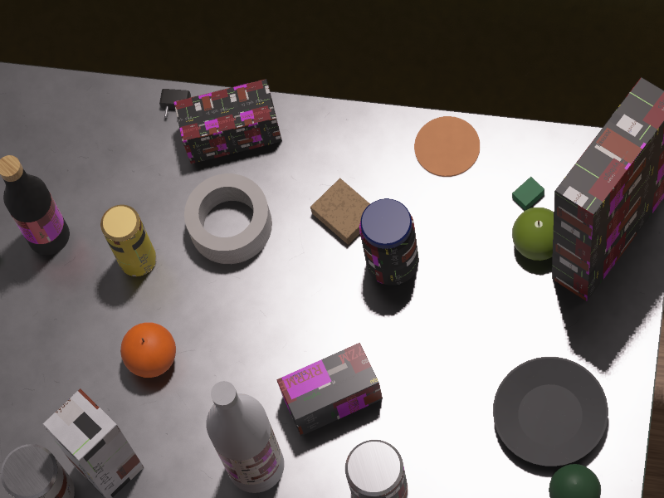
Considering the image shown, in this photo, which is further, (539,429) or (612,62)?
(612,62)

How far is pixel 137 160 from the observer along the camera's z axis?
2.79 meters

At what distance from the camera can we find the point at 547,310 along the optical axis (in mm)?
2644

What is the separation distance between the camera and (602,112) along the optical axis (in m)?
3.01

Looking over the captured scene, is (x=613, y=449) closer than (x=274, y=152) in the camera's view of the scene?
Yes

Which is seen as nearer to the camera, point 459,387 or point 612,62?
point 459,387

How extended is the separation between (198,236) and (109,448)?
0.35 m

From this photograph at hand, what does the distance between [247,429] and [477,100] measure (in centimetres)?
85.2

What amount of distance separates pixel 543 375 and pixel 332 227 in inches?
14.00

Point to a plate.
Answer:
[550,411]

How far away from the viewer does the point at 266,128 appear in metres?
2.73

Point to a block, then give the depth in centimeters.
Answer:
[528, 193], 269.4 centimeters

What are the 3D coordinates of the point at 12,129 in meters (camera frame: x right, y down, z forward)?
(-0.459, -0.171, 2.825)

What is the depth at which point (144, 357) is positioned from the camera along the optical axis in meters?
2.60

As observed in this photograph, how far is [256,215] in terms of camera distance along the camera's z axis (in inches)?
105.71

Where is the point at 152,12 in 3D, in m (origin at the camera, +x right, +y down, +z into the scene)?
(-0.269, -0.354, 2.951)

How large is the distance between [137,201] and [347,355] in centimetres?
40.6

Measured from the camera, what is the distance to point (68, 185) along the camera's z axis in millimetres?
2782

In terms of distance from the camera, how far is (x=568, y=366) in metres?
2.59
